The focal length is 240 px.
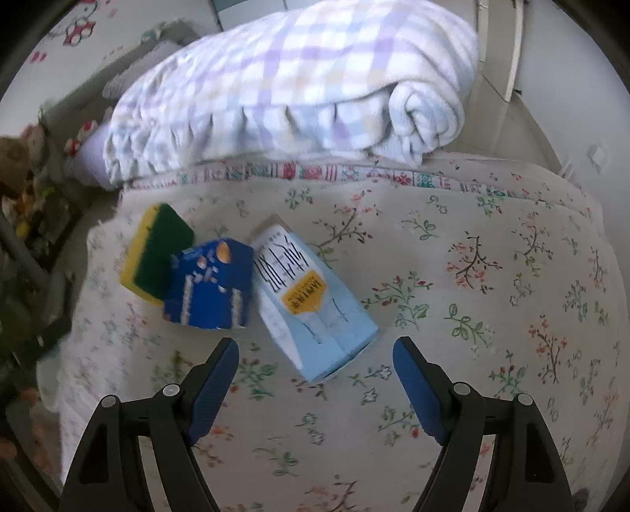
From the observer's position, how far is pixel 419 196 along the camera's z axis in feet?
0.696

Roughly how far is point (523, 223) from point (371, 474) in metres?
0.266

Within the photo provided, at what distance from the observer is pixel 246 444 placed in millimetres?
143

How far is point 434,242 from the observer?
18.9 centimetres

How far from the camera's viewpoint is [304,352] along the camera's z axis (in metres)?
0.133

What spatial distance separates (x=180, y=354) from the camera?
18.2cm

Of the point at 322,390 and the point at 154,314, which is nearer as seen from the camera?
the point at 322,390

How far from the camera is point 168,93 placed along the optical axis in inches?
9.84

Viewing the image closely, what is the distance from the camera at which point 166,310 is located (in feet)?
0.577

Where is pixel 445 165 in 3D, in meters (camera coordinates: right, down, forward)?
(0.147, -0.127, 0.228)

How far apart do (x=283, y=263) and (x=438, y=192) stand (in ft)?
0.563

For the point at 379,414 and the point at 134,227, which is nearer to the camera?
the point at 379,414

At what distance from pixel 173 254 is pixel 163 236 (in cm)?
1.9

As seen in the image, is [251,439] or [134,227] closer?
[251,439]

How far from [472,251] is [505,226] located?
5.9 cm

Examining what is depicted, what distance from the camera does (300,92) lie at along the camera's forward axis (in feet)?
0.546

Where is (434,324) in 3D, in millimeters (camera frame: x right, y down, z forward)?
(86, 34, 161)
